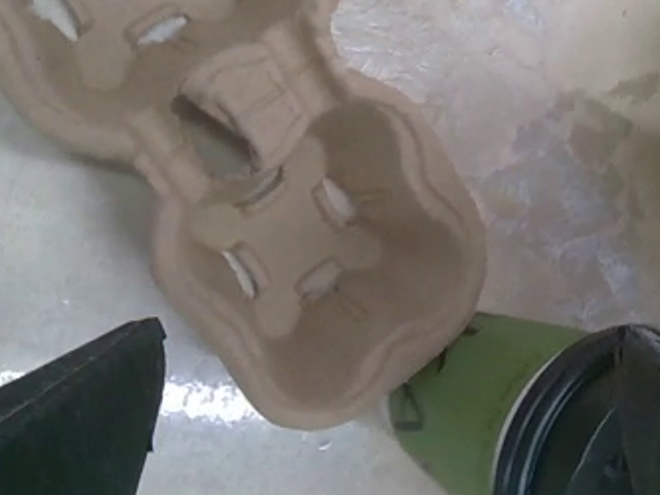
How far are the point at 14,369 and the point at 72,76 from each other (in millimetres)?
95

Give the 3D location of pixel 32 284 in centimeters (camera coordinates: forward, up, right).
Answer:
(26.0, -1.1, -9.4)

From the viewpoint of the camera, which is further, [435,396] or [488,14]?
[488,14]

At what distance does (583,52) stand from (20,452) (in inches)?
11.84

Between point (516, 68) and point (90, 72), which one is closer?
point (90, 72)

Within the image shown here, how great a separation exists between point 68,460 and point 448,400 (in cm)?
16.6

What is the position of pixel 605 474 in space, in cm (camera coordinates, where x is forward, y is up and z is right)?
(20.7, -6.3, 7.6)

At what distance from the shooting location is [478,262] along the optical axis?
276 millimetres

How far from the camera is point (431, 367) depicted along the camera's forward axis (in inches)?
11.16

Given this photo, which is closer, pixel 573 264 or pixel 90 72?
pixel 90 72

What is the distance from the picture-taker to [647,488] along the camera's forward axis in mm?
122

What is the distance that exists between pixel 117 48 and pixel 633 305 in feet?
0.85

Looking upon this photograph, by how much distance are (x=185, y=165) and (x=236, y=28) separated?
5.1 cm

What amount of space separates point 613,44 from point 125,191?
0.734 ft

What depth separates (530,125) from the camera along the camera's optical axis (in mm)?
328

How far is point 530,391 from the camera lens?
218mm

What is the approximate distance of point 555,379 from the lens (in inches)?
8.51

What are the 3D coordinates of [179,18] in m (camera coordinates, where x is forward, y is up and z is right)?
(0.265, 0.077, -0.050)

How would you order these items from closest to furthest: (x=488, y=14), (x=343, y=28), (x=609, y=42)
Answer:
1. (x=343, y=28)
2. (x=488, y=14)
3. (x=609, y=42)

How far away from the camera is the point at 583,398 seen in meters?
0.21

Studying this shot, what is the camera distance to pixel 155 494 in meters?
0.28

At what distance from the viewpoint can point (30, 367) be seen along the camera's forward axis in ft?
0.86

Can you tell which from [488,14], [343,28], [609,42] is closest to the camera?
[343,28]
